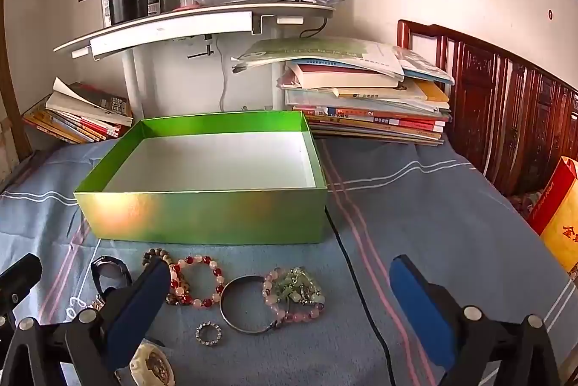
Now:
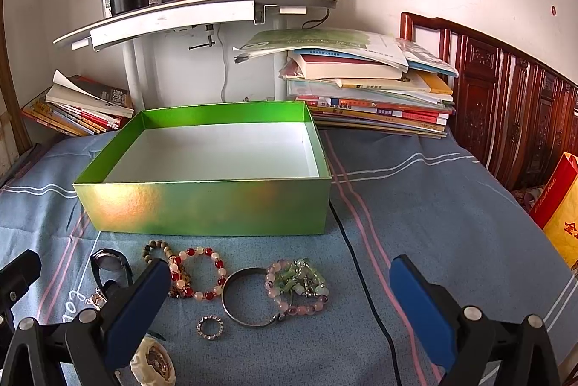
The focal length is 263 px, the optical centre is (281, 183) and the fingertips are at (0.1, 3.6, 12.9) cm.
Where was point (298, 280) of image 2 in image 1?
[295, 288]
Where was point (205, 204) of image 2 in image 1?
[203, 213]
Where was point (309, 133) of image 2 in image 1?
[306, 142]
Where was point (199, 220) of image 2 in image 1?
[198, 228]
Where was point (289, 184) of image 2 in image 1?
[286, 194]
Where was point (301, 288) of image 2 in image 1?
[297, 296]
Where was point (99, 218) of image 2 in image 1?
[99, 226]
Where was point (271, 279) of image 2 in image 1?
[268, 287]
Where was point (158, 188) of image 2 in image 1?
[157, 198]
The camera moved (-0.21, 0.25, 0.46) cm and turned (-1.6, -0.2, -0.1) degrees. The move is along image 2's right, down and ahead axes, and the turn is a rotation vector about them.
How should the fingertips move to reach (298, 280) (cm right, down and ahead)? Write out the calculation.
Same point in image 1: (295, 288)
Lens distortion: small
Corrected for the turn = (295, 288) rotated by (1.6, 0.2, 0.1) degrees = (296, 280)
Parallax in x = 296 - 298 = -2 px, too small to triangulate
Depth by eye ≈ 21.7 cm
Right of the camera ≈ 1.5 cm
Down from the camera ≈ 8.4 cm
From the fingertips = (right, down, depth) - fingertips = (1.5, 8.4, 21.7) - (0.1, 3.6, 12.9) = (1.4, 4.8, 8.8) cm
Between the fingers? no
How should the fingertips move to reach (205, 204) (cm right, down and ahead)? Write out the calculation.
Same point in image 1: (203, 213)
Lens distortion: small
Corrected for the turn = (203, 213) rotated by (1.6, 0.2, 0.1) degrees = (204, 205)
Parallax in x = 204 - 205 = -1 px, too small to triangulate
Depth by eye ≈ 23.9 cm
Right of the camera ≈ -7.1 cm
Down from the camera ≈ 1.9 cm
From the fingertips = (right, down, depth) - fingertips = (-7.1, 1.9, 23.9) - (0.1, 3.6, 12.9) = (-7.2, -1.7, 11.0) cm
Between the fingers? no
